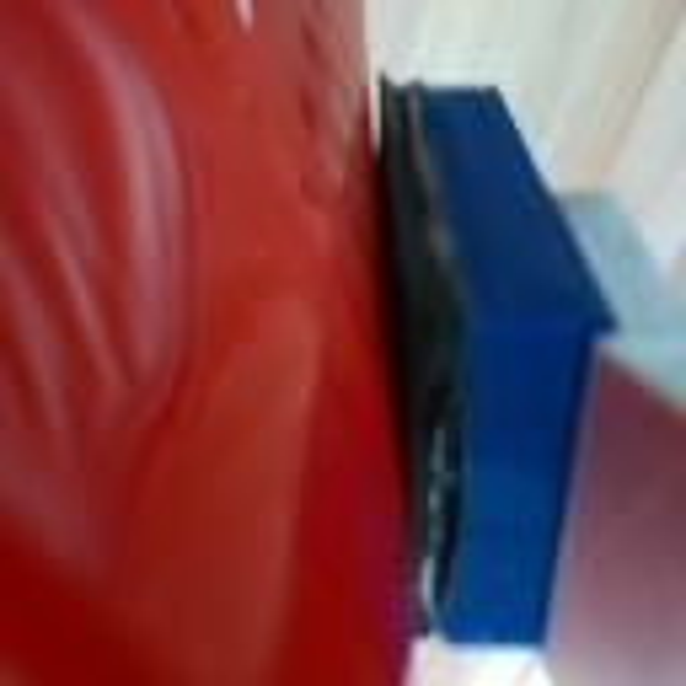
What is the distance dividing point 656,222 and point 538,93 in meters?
0.105

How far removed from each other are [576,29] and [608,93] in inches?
1.41

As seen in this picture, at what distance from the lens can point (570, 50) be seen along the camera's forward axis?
13.82 inches

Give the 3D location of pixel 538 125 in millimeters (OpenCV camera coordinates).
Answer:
(109, -90, 372)

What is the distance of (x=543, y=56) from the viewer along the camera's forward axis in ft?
1.157

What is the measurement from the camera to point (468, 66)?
354mm

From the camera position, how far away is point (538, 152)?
0.378 m

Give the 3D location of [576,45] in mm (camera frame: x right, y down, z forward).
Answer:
(122, -116, 350)

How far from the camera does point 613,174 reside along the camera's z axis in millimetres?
388

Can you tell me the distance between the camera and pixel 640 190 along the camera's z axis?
15.51 inches

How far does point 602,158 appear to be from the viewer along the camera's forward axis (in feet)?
1.257

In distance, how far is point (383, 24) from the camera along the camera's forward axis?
1.129 feet

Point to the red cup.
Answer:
(190, 351)
